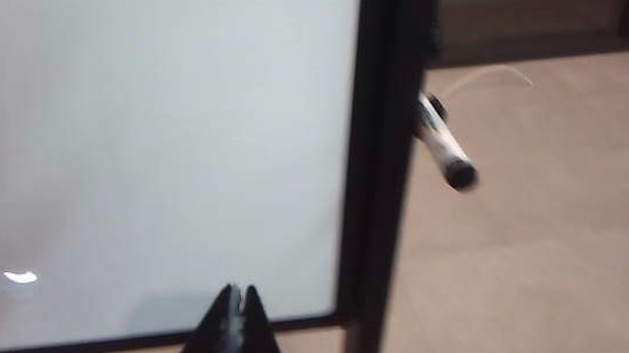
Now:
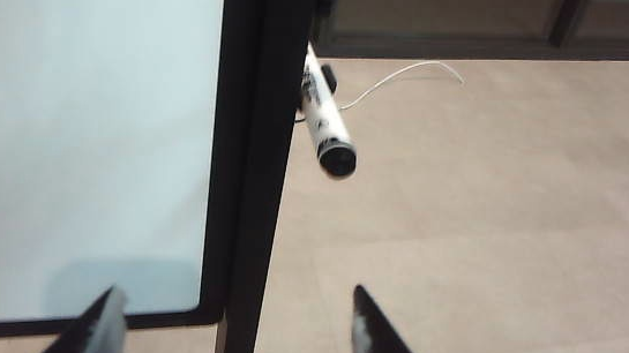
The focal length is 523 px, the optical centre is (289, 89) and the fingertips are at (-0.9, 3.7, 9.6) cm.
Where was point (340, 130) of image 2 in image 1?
[460, 151]
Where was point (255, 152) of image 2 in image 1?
[381, 176]
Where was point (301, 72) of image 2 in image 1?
[413, 103]
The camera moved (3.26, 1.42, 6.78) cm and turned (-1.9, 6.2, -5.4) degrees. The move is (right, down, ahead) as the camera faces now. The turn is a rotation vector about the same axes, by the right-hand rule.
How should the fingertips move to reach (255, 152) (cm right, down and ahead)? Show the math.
Match in image 1: (381, 176)
Lens distortion: small
Corrected for the turn = (381, 176) rotated by (1.9, -6.2, 5.4) degrees = (316, 163)
Parallax in x = 316 - 255 = 61 px
Pixels from centre = 316 - 289 = 27 px
Depth = (focal length × move right - pixels from centre × move ahead) / parallax = (523 × 3.26 - 27 × 6.78) / 61 = (1704.98 - 183.06) / 61 = 1521.92 / 61 = 24.9 cm
Right of the camera = (x - centre x) × depth / focal length = (255 - 289) × 24.9 / 523 = -1.6 cm
Down from the camera = (y - centre y) × depth / focal length = (152 - 89) × 24.9 / 523 = 3.0 cm
From the fingertips = (right, down, depth) - fingertips = (-1.6, 3.0, 24.9) - (-0.9, 3.7, 9.6) = (-0.7, -0.7, 15.3) cm
Between the fingers? no
